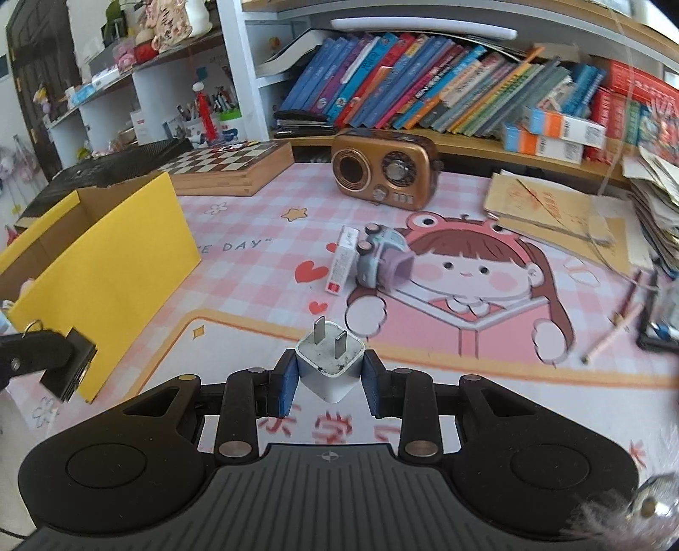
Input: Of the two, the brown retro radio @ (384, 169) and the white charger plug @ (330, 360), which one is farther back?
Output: The brown retro radio
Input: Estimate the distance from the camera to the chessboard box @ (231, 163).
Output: About 48.3 cm
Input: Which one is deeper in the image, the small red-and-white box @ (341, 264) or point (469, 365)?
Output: The small red-and-white box @ (341, 264)
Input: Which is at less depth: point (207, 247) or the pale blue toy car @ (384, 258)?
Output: The pale blue toy car @ (384, 258)
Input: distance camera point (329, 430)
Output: About 19.2 cm
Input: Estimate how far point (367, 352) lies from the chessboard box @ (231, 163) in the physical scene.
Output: About 45.7 cm
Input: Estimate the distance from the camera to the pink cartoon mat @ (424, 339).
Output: About 23.7 cm
